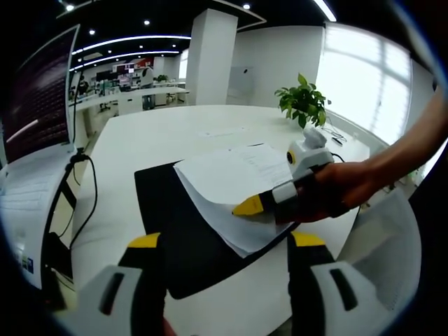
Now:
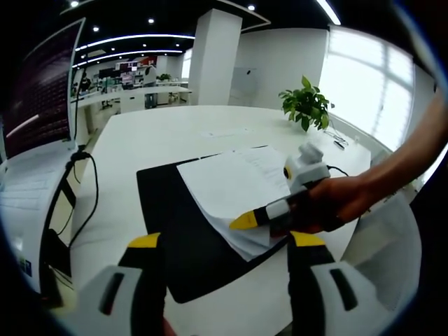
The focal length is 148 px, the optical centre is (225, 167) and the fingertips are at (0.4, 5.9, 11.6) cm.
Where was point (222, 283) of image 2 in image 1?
[219, 279]
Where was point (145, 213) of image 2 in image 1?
[143, 213]
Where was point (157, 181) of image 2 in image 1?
[154, 181]
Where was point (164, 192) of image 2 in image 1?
[161, 192]
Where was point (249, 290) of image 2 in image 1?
[246, 285]
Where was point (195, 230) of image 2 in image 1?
[192, 228]
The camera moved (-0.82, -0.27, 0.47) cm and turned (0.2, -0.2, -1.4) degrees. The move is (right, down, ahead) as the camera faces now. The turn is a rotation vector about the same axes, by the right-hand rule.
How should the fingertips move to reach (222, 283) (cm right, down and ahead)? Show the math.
In image 1: (219, 279)
Lens distortion: too large to triangulate
Depth by eye ≈ 16.5 cm
Right of the camera ≈ -0.5 cm
Down from the camera ≈ 16.7 cm
From the fingertips = (right, down, depth) - fingertips = (-0.5, 16.7, 16.5) - (0.4, 5.9, 11.6) = (-0.9, 10.8, 4.9) cm
Is that point where the fingertips would close? no
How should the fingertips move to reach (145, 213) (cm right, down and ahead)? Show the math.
In image 1: (143, 213)
Lens distortion: too large to triangulate
Depth by eye ≈ 24.4 cm
Right of the camera ≈ -15.4 cm
Down from the camera ≈ 8.8 cm
From the fingertips = (right, down, depth) - fingertips = (-15.4, 8.8, 24.4) - (0.4, 5.9, 11.6) = (-15.8, 2.9, 12.8) cm
Is that point where the fingertips would close? no
